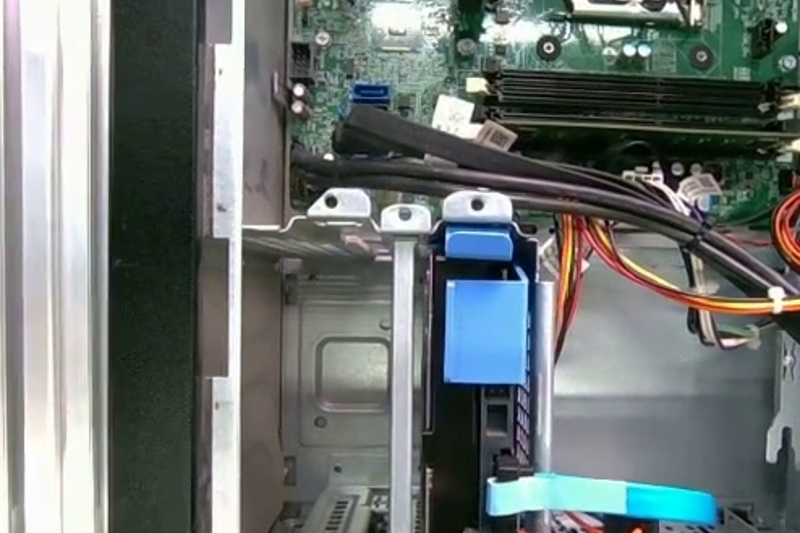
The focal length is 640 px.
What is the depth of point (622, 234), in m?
0.322
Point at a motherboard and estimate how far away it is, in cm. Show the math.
Location: (627, 38)
Edges: (289, 63), (797, 63)
Size in the image = 797 − 289 = 508 px
Real size ≈ 24.4 cm
Depth = focal length × real size / size in the image = 640 × 24.4 / 508 = 30.7 cm
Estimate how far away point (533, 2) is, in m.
0.301
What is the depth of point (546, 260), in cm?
25.7
